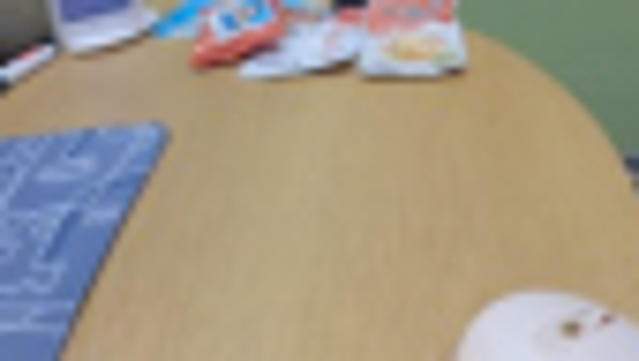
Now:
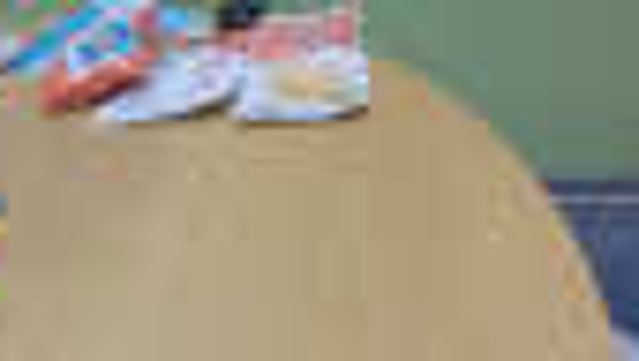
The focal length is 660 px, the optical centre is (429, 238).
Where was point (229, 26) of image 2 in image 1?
[345, 3]
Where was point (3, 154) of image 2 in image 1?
[162, 98]
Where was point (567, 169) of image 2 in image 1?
[638, 148]
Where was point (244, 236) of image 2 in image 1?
[375, 155]
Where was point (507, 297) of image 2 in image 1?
[571, 198]
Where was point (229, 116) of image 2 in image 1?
[354, 72]
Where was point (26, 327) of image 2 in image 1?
[205, 214]
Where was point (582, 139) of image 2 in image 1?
out of view
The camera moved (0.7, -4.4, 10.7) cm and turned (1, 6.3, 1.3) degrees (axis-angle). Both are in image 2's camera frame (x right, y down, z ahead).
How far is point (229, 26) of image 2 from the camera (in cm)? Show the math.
In image 1: (345, 3)
Lens distortion: too large to triangulate
Estimated depth: about 49.7 cm
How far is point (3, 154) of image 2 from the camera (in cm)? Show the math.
In image 1: (162, 98)
Lens distortion: too large to triangulate
Estimated depth: about 36.5 cm
